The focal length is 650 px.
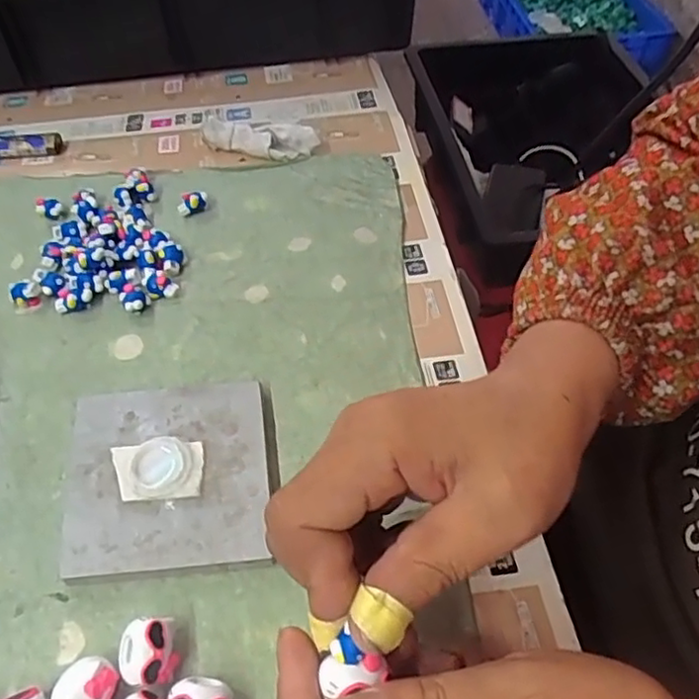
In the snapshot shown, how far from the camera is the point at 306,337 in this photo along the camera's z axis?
1.252 feet

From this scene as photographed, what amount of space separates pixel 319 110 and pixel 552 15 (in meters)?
1.722

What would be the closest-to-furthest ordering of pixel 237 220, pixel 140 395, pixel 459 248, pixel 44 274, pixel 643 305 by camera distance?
1. pixel 643 305
2. pixel 140 395
3. pixel 44 274
4. pixel 237 220
5. pixel 459 248

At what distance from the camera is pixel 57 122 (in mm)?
520

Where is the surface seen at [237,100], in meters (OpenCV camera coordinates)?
(-0.094, -0.208, 0.545)

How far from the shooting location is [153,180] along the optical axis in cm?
46.8

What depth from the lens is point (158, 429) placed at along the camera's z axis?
1.094 feet

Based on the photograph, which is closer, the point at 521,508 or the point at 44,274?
the point at 521,508

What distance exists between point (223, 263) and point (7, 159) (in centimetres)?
20.2

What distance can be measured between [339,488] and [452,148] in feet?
2.473

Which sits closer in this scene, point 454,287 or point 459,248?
point 454,287

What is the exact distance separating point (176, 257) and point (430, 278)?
161 millimetres

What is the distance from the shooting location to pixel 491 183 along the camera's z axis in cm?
85.5

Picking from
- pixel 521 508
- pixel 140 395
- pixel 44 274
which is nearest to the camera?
pixel 521 508

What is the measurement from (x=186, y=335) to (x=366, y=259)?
0.124 m

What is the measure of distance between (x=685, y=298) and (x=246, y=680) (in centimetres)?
24.5

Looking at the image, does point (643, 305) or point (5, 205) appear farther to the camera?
point (5, 205)

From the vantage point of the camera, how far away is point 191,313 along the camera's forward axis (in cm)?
38.9

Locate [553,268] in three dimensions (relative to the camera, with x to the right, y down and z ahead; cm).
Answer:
(9.4, -3.7, 30.6)

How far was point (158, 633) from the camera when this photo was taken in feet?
0.859

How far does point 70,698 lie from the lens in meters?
0.248

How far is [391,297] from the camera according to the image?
40.2 cm

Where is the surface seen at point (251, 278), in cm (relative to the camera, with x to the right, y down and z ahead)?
(-6.2, -4.5, 41.1)
